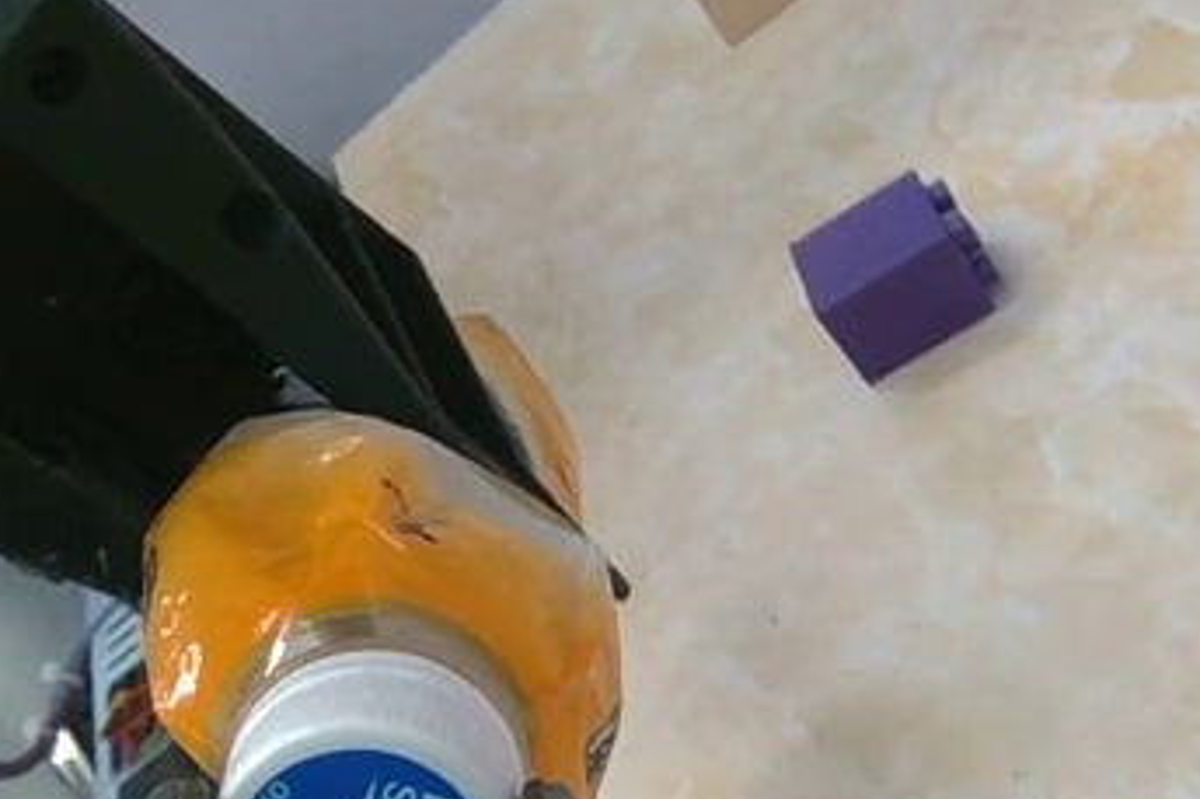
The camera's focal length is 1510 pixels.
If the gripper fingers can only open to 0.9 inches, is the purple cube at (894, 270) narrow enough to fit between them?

Nope.

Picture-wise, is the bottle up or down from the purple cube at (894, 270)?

Down.

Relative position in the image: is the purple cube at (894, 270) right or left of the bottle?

Right.

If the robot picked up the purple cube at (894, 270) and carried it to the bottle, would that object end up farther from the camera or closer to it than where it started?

Closer.

